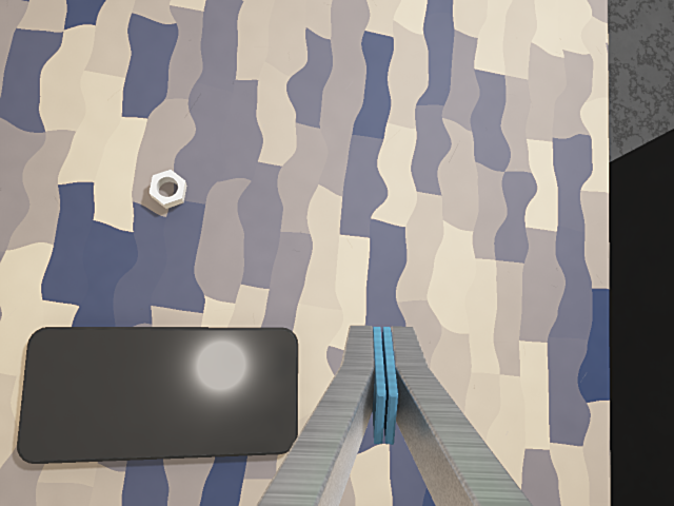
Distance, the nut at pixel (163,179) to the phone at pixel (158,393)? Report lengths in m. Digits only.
0.128
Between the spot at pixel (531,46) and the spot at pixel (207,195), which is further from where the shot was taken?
spot at pixel (531,46)
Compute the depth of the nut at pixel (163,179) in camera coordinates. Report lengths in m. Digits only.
0.325
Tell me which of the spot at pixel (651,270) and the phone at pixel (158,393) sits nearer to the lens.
phone at pixel (158,393)
